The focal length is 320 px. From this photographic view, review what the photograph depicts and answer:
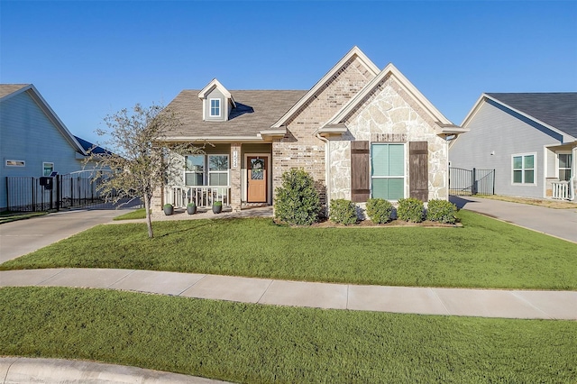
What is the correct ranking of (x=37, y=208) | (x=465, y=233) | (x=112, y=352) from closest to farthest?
(x=112, y=352)
(x=465, y=233)
(x=37, y=208)

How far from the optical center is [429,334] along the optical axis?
13.0 feet

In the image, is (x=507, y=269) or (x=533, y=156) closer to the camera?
(x=507, y=269)

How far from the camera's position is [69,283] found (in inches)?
232

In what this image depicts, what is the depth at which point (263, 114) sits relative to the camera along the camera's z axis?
16.6m

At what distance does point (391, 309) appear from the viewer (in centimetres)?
479

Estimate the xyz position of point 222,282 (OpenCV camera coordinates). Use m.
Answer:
(-1.23, 1.68, 6.00)

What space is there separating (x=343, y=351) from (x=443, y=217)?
28.2 feet

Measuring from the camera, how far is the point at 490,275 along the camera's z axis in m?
6.25

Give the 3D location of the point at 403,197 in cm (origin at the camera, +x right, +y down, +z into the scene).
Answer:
(408, 21, 1147)

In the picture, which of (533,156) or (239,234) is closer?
(239,234)

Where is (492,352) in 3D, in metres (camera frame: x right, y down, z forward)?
(2.25, 1.78, 3.57)

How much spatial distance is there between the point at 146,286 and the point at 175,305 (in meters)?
1.25

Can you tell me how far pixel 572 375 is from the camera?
3.19 m

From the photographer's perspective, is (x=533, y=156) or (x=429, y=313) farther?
(x=533, y=156)

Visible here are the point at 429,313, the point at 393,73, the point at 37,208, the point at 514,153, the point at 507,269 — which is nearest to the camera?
the point at 429,313

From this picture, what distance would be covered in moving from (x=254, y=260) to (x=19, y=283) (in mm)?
4371

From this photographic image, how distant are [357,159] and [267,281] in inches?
259

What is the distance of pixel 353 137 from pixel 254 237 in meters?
5.07

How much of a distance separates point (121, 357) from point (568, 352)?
194 inches

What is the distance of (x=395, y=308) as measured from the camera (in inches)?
190

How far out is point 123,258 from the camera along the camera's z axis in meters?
7.43

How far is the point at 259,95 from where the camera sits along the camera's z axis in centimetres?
1903
